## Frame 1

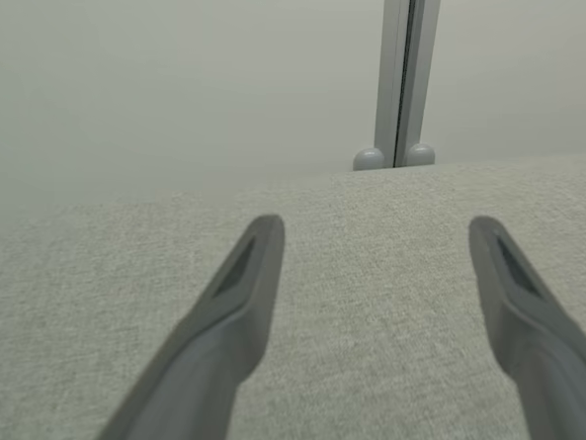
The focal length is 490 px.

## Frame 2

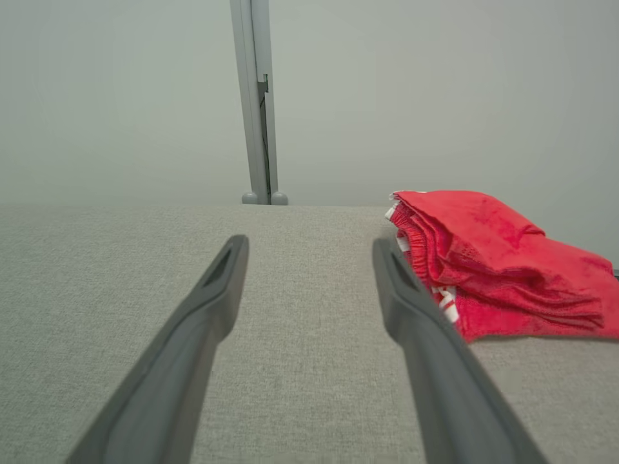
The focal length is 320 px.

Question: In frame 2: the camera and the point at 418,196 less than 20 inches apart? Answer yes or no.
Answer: Yes

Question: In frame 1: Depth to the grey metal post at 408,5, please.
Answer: Around 19.7 inches.

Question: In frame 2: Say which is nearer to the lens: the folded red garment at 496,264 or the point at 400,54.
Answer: Going with the folded red garment at 496,264.

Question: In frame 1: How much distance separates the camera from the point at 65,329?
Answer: Depth: 7.9 inches.

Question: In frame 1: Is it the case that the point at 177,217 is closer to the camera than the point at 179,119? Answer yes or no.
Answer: Yes

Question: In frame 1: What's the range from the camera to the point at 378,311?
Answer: It's roughly 7.4 inches from the lens.

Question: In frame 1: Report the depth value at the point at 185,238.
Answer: About 9.9 inches from the camera.

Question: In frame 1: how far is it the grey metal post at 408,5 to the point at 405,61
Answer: Estimated: 2.6 inches.

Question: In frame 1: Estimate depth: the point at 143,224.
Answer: I'd say 10.4 inches.

